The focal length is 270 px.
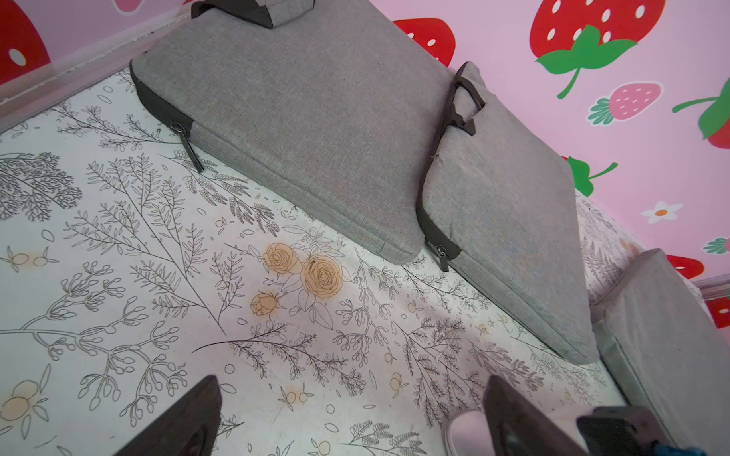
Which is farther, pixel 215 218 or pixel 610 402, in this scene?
pixel 610 402

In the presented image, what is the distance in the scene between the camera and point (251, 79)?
9.78 inches

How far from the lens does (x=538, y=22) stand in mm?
467

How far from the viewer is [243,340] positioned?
19.0 cm

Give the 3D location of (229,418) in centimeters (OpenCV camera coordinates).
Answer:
(-8.7, 11.5, 16.7)

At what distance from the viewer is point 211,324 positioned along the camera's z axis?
185 millimetres

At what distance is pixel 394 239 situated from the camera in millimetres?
258

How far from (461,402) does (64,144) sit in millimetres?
380

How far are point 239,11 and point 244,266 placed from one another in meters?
0.243

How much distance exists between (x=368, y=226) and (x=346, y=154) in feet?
0.241

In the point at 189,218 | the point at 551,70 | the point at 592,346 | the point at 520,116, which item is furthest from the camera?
the point at 520,116

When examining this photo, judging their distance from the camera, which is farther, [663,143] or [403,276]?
[663,143]

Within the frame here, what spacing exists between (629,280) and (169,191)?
0.632m

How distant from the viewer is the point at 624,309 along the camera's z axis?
38.6 centimetres

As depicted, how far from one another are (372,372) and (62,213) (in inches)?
9.78

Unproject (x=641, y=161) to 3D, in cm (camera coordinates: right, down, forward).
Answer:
(56.4, -12.8, 56.7)

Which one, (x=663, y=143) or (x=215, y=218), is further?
(x=663, y=143)

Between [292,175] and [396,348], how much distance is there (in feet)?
0.569

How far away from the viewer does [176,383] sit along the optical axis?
0.532 ft

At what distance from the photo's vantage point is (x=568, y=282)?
34.5 cm

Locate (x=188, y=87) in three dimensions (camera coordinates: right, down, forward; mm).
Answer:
(-147, -110, 219)

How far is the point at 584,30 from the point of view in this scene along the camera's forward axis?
1.506 ft

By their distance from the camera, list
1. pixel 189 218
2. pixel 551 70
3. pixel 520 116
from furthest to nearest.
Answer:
pixel 520 116, pixel 551 70, pixel 189 218
